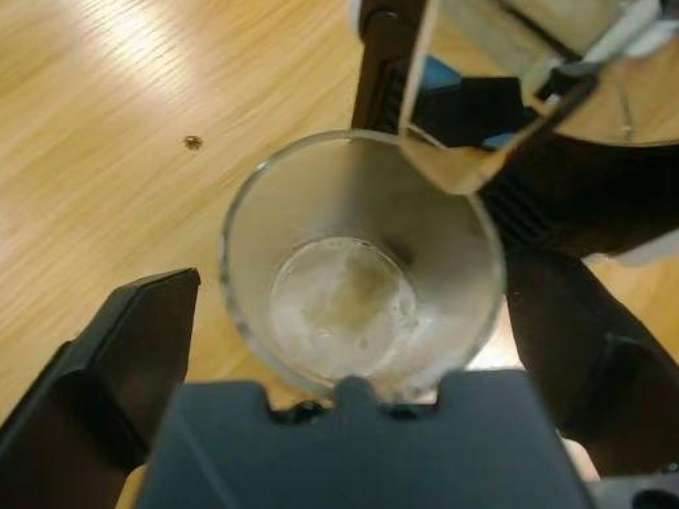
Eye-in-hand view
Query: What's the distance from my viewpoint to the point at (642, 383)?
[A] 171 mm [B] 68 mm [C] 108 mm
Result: B
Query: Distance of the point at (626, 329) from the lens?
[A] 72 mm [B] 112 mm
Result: A
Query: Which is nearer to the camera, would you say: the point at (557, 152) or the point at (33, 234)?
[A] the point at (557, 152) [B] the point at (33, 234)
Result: A
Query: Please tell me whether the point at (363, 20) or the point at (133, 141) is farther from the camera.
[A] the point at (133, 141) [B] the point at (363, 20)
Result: A
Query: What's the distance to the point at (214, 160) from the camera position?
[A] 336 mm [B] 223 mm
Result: B
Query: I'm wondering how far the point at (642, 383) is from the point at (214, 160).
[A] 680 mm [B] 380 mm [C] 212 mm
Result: C
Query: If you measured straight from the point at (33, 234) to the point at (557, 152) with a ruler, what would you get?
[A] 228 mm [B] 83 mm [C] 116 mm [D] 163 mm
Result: A
